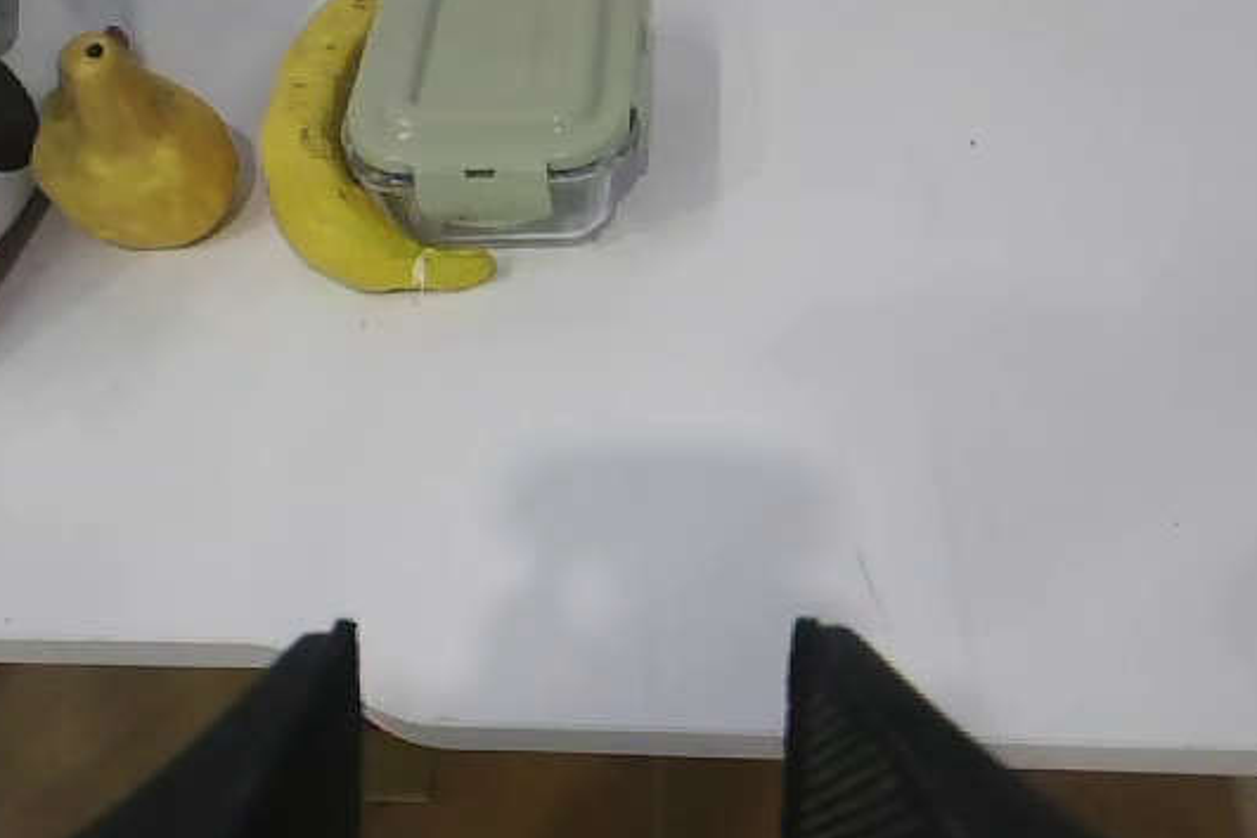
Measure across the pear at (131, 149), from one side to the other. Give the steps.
Real span ≈ 6.9 cm
Opposite edges: (72, 219), (184, 88)
Span in pixels = √((184 − 72)² + (219 − 88)²) = 172 px
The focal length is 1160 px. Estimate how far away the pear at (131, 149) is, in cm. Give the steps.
Distance from the camera = focal length × real span / span in pixels = 1160 × 6.9 / 172 = 46.5 cm
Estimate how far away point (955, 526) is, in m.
0.37
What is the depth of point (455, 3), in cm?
43.9
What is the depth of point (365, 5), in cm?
49.6
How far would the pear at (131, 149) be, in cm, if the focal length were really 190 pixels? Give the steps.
Distance from the camera = focal length × real span / span in pixels = 190 × 6.9 / 172 = 7.6 cm
